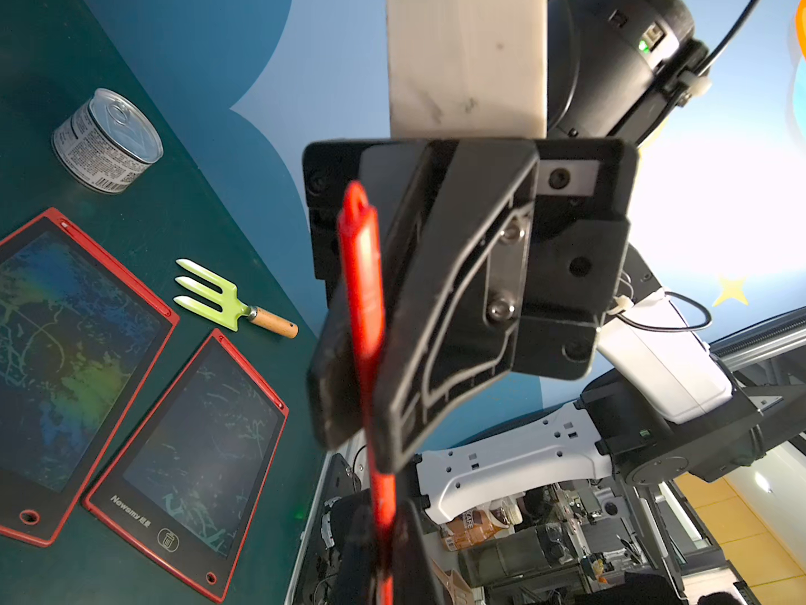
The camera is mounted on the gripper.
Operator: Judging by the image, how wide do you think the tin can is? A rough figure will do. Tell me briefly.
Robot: I'd say 9cm.
